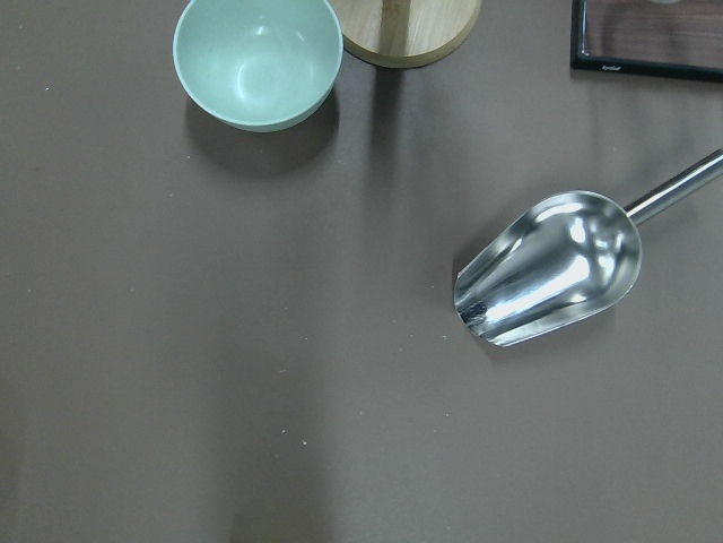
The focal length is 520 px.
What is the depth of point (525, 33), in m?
0.47
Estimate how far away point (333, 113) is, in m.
0.46
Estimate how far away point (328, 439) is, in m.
0.42
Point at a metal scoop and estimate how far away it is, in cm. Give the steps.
Pixel: (563, 263)
Edges: (574, 192), (617, 301)
Apparent span = √((617 − 574)² + (301 − 192)²) = 117 px
Actual span ≈ 9.2 cm
Distance = focal length × actual span / apparent span = 520 × 9.2 / 117 = 40.9 cm
